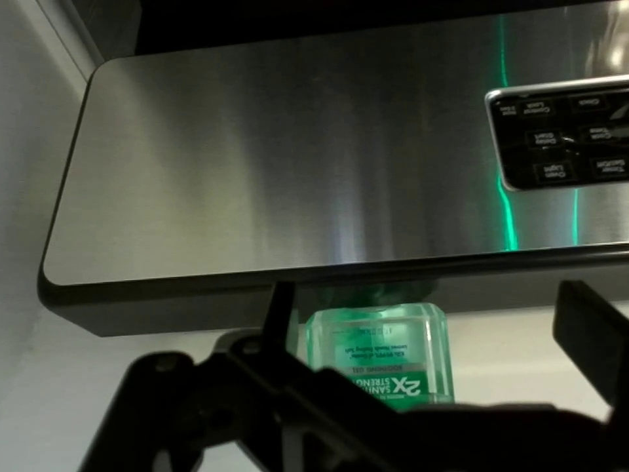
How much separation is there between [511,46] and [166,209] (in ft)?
0.723

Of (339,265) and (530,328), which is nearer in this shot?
(339,265)

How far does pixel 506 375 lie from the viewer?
0.302 metres

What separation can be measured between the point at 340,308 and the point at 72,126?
31.8 centimetres

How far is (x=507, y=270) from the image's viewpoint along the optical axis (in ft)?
0.733

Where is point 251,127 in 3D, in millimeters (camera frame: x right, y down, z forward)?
(-36, -63, 279)

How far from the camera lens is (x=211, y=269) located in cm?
23.8

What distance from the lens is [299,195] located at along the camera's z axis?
25.2 cm

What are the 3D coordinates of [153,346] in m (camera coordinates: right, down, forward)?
(-0.114, 0.078, 0.346)

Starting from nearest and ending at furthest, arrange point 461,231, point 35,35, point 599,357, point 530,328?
1. point 599,357
2. point 461,231
3. point 530,328
4. point 35,35

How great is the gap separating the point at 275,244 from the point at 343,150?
6.6cm

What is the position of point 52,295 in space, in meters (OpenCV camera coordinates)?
(-0.132, 0.030, 0.249)

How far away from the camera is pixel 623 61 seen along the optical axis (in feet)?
0.867

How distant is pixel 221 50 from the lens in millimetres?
315

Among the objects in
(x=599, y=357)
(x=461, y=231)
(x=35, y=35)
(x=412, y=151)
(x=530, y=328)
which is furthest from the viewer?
(x=35, y=35)

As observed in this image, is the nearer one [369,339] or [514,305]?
[369,339]

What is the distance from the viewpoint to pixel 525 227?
226 mm

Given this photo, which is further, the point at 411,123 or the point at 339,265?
the point at 411,123

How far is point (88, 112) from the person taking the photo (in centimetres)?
30.5

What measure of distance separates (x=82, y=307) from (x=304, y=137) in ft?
0.478

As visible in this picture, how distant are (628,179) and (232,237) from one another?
20.0cm

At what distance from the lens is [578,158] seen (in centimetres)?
24.3

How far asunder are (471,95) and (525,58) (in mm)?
43
